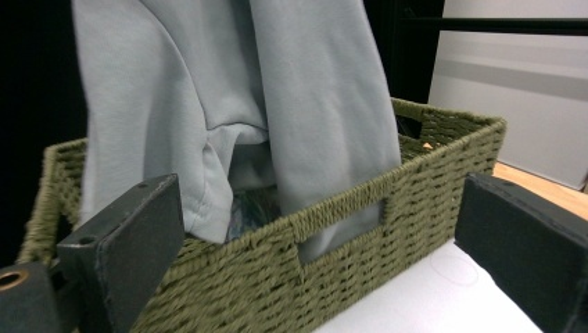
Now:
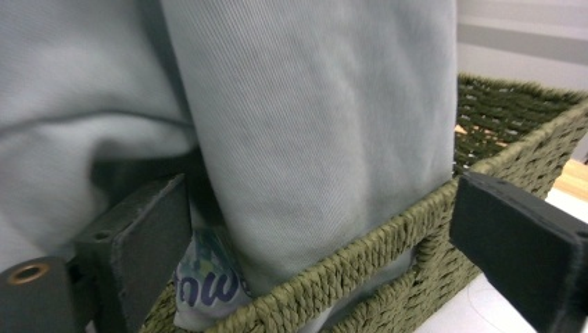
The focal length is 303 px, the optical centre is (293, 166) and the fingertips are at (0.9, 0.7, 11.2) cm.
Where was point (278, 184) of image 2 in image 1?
[304, 156]
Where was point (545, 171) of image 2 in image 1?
[474, 169]
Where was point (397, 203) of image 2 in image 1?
[365, 176]
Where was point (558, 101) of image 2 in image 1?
[484, 124]
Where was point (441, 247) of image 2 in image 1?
[397, 209]
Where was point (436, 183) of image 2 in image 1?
[390, 167]
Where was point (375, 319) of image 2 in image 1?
[356, 255]
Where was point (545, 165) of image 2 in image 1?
[473, 165]
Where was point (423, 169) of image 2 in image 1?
[381, 157]
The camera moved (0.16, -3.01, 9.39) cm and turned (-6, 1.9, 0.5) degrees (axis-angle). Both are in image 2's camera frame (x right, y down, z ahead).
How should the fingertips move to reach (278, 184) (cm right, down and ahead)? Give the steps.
In image 1: (304, 156)
Lens distortion: small
Corrected for the turn = (304, 156) rotated by (6, -1.9, -0.5) degrees = (294, 124)
Disparity in y = 124 - 184 = -60 px
Pixels from centre = 124 - 166 = -42 px
Depth = (focal length * move down - pixels from centre * move ahead) / disparity = (303 * (-3.01) - (-42) * 9.39) / (-60) = (-912.03 - (-394.38)) / (-60) = -517.65 / (-60) = 8.6 cm
Right of the camera = (x - centre x) * depth / focal length = (278 - 293) * 8.6 / 303 = -0.4 cm
Down from the camera = (y - centre y) * depth / focal length = (184 - 166) * 8.6 / 303 = 0.5 cm
From the fingertips = (right, down, depth) - fingertips = (-0.4, 0.5, 8.6) - (0.9, 0.7, 11.2) = (-1.3, -0.2, -2.6) cm
Between the fingers? yes
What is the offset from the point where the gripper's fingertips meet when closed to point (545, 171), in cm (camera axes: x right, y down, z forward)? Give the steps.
In image 1: (474, 169)
Lens distortion: small
Corrected for the turn = (474, 169) rotated by (6, -1.9, -0.5) degrees = (461, 136)
Disparity in x = 461 - 545 = -84 px
Pixels from centre = 461 - 293 = 168 px
Depth = (focal length * move right - pixels from centre * move ahead) / disparity = (303 * 0.16 - 168 * 9.39) / (-84) = (48.48 - 1577.52) / (-84) = -1529.04 / (-84) = 18.2 cm
Right of the camera ~ 15.4 cm
Down from the camera ~ 0.3 cm
From the fingertips = (right, down, depth) - fingertips = (15.4, 0.3, 18.2) - (0.9, 0.7, 11.2) = (14.5, -0.4, 7.0) cm
Between the fingers? no
